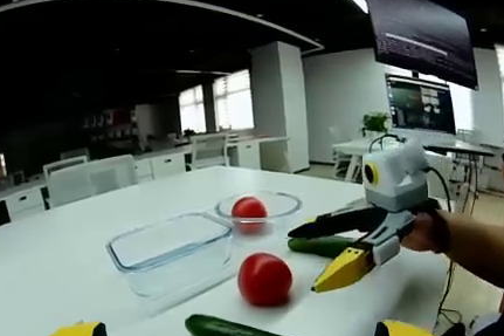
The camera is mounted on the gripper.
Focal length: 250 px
Width across the red tomato located at [263, 279], please. 0.066 meters
What is the depth value of the dark monitor located at [420, 103]? 0.710 meters
What's the as-the-crow-flies distance from the dark monitor located at [420, 103] to the red tomato located at [263, 279]? 0.933 meters
